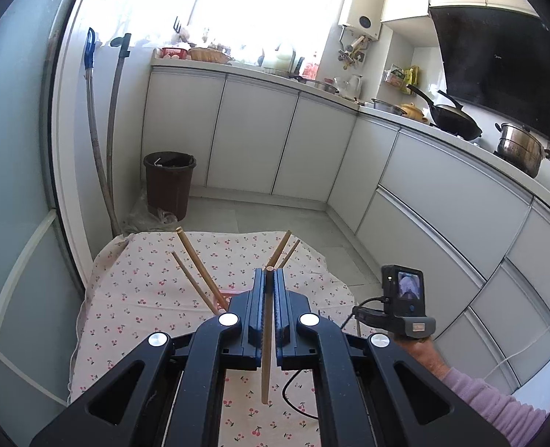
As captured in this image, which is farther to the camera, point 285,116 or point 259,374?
point 285,116

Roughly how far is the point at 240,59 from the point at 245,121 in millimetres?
738

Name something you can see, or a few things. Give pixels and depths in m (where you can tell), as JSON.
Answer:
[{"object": "pink basket", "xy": [219, 301]}, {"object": "wooden chopstick", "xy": [266, 332]}, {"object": "brown bin", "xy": [170, 182], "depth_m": 0.911}]

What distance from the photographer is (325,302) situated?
1.667ft

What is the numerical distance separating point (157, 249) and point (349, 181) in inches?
44.71

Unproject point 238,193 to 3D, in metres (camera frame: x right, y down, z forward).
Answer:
(-0.218, -0.184, 1.351)

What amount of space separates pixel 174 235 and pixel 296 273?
339mm

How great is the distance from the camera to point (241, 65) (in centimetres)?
132.8

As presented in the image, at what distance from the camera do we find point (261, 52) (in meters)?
1.365

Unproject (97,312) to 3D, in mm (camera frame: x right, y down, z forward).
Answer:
(-336, 173, 306)

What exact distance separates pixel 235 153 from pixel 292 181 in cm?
40.0

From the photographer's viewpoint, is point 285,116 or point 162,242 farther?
point 285,116

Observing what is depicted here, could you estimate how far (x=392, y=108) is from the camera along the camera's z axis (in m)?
1.088

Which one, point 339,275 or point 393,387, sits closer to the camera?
point 393,387

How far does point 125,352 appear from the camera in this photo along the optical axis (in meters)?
0.273

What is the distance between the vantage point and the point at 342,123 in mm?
1236

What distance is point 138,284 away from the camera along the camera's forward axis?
40.4 cm

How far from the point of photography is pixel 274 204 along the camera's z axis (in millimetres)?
1467
